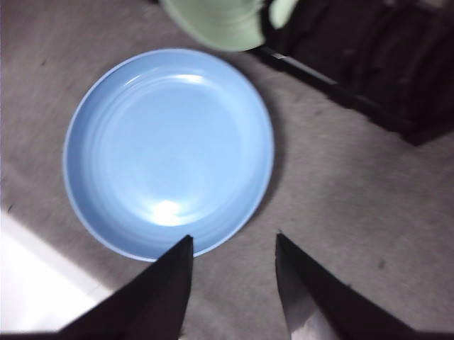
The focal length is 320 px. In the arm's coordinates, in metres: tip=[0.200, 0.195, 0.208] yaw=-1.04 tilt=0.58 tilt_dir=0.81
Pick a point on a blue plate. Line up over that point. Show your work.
Blue plate: pixel (167, 152)
Where the gripper would land: (266, 235)
Offset right in the picture ≈ -0.100 m
Offset up in the picture ≈ 0.081 m
Picture right, in the arm's axes = (cos(yaw), sin(yaw)) = (cos(-1.04), sin(-1.04)) = (0.506, -0.862)
Picture up, in the arm's axes = (-sin(yaw), cos(yaw)) = (0.862, 0.506)
Move = offset right × picture right + offset up × picture up = -0.100 × (0.506, -0.862) + 0.081 × (0.862, 0.506) = (0.019, 0.127) m
Target = tip + move = (0.200, 0.195) + (0.019, 0.127) = (0.219, 0.322) m
Length of the move = √(0.019² + 0.127²) = 0.128 m
Lined up already (within 0.02 m)? 0.128 ≥ 0.02, so no
